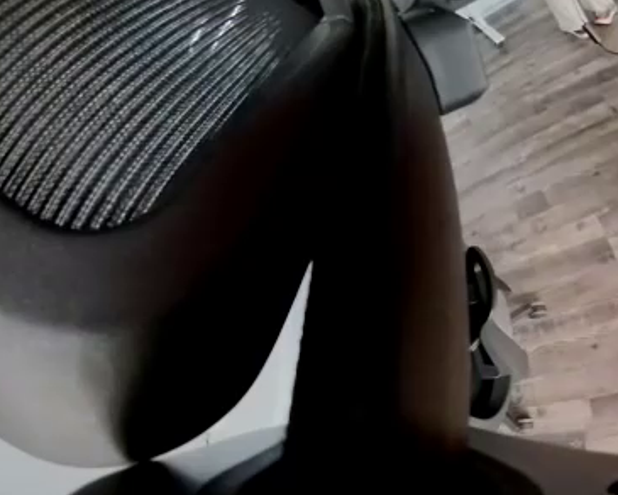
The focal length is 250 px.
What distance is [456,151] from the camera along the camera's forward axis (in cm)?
123.0

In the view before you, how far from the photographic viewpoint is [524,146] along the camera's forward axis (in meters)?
0.89

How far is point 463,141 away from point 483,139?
4.96 inches

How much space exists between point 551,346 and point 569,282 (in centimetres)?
23.1

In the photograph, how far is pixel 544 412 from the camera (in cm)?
47.9

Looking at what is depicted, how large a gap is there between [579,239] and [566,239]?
0.05 metres

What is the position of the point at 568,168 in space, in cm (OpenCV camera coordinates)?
(96.6, -36.7, 68.6)

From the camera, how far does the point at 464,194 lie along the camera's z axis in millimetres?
1088

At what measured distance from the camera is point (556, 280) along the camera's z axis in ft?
2.01

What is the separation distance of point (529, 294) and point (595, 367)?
0.34 metres

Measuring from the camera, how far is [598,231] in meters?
0.53

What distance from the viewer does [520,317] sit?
0.68m

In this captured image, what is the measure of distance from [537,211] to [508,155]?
1.126 feet

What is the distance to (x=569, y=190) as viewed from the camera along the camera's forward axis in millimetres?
660

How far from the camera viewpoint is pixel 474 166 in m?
1.09

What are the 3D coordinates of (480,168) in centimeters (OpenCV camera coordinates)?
(79.8, -41.7, 106.2)

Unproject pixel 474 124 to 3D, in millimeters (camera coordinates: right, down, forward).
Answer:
(859, -715, 1182)

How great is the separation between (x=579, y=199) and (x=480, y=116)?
0.77 meters
